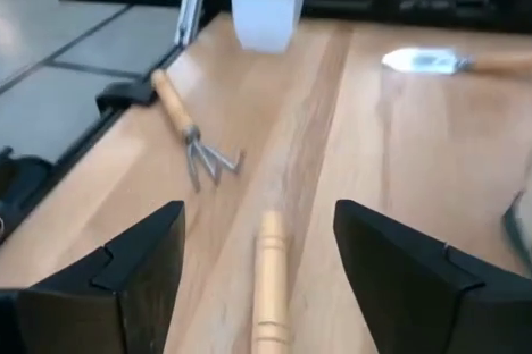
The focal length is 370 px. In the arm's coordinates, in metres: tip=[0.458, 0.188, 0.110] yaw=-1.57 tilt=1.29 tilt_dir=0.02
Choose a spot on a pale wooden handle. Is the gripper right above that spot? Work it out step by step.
Pale wooden handle: pixel (515, 62)
Where the gripper would land: below the picture
Offset right in the picture ≈ 0.263 m
Offset up in the picture ≈ 0.260 m
Picture right, in the arm's axes = (cos(yaw), sin(yaw)) = (cos(-1.57), sin(-1.57)) = (0.001, -1.000)
Picture up, in the arm's axes = (-sin(yaw), cos(yaw)) = (1.000, 0.001)
Move = offset right * picture right + offset up * picture up = 0.263 * (0.001, -1.000) + 0.260 * (1.000, 0.001) = (0.260, -0.263) m
Goal = tip + move = (0.458, 0.188) + (0.260, -0.263) = (0.718, -0.075) m
Distance to move = sqrt(0.260^2 + (-0.263)^2) = 0.370 m
Lined up (within 0.02 m)? 0.370 >= 0.02, so no
